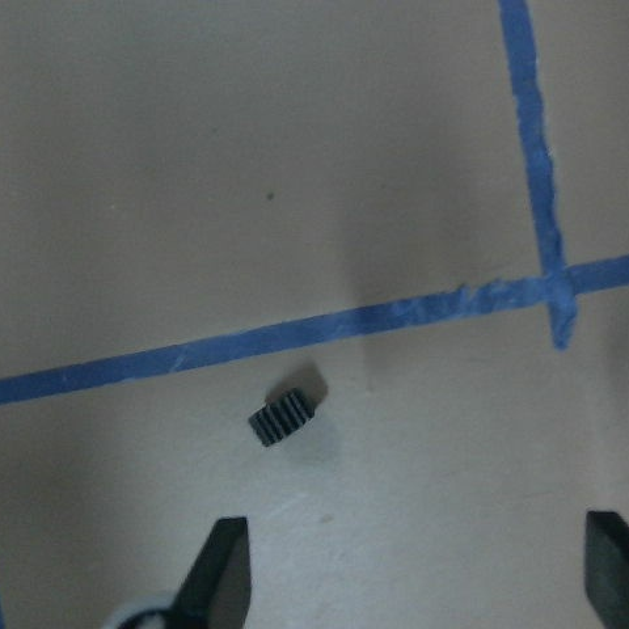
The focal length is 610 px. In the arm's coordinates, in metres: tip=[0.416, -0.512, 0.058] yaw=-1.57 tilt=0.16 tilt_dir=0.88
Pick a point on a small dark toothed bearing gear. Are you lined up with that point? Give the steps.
Small dark toothed bearing gear: at (288, 413)
Where the gripper would land: (423, 472)
Gap right in the image ≈ -0.048 m
Gap up in the image ≈ 0.022 m
Image right, in the arm's axes = (cos(yaw), sin(yaw)) = (cos(-1.57), sin(-1.57)) = (0.001, -1.000)
Image up, in the arm's axes = (-sin(yaw), cos(yaw)) = (1.000, 0.001)
Move = gap right × image right + gap up × image up = -0.048 × (0.001, -1.000) + 0.022 × (1.000, 0.001) = (0.022, 0.048) m
Target = tip + move = (0.416, -0.512) + (0.022, 0.048) = (0.438, -0.464) m
Distance to move = √(0.022² + 0.048²) = 0.053 m
Lined up (within 0.02 m)? 0.053 ≥ 0.02, so no
